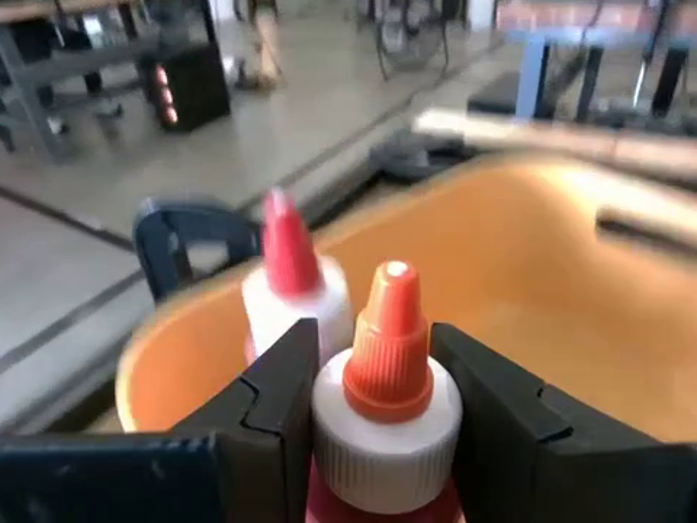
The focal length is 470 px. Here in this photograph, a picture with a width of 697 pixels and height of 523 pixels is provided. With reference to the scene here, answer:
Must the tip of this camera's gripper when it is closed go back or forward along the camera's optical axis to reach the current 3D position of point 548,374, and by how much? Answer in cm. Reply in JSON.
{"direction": "forward", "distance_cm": 10.1}

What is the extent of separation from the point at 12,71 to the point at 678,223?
3131 mm

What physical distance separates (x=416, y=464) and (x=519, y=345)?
0.547 feet

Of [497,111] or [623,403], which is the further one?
[497,111]

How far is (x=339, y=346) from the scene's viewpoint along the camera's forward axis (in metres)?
0.123

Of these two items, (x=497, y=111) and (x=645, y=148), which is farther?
(x=497, y=111)

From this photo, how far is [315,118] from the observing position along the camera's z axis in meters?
3.133

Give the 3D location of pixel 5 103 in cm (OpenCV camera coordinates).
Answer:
(-209.7, -96.2, 283.0)

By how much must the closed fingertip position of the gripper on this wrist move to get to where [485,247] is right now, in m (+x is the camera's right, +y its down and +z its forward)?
(0.056, -0.027, 0.115)

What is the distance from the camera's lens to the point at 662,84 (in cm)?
213.0

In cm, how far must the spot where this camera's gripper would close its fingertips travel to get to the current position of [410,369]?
3.7

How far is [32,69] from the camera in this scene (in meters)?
2.519

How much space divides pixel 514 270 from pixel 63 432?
21.8cm

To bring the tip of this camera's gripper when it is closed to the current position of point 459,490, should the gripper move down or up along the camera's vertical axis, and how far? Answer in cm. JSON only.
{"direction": "down", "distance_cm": 2.3}

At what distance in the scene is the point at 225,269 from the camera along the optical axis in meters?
0.283

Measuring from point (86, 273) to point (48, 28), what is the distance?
170.4 centimetres

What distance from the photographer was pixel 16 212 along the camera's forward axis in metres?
2.272

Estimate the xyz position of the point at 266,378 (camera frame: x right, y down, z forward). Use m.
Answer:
(-0.013, 0.019, 0.075)

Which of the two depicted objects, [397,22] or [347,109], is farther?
[397,22]

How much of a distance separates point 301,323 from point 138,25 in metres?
3.844

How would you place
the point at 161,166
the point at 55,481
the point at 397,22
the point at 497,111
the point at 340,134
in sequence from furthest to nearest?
the point at 397,22
the point at 340,134
the point at 161,166
the point at 497,111
the point at 55,481

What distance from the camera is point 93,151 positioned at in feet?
9.438

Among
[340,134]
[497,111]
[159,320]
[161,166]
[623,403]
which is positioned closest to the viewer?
[159,320]

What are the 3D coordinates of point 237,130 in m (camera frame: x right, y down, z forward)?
(-0.719, -0.849, 3.040)

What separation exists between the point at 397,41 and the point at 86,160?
9.250 feet

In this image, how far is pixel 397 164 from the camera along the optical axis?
0.373m

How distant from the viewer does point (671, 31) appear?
40.04 inches
